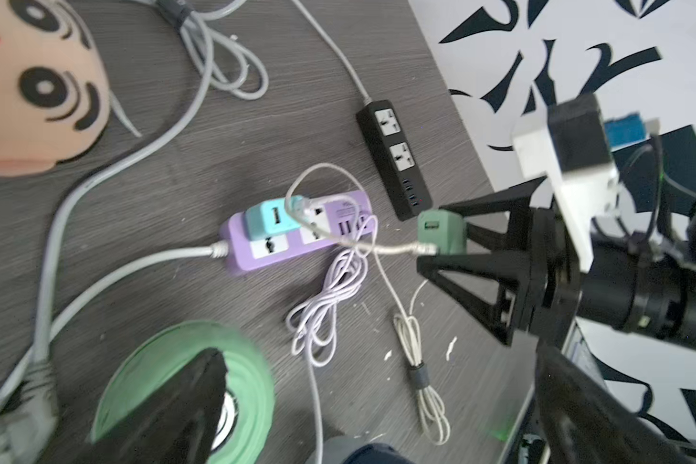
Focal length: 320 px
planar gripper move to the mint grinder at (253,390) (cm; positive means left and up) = 6.7, -8.8
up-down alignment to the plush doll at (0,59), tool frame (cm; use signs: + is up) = 6.7
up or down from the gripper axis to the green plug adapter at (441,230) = down
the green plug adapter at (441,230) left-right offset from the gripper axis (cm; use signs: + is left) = -5.1
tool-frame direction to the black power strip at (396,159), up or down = down
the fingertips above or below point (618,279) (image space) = below
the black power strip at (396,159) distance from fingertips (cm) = 35.6
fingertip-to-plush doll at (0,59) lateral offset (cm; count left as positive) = 20.0
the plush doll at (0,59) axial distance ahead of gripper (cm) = 12.0
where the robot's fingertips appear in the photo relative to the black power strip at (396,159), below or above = below
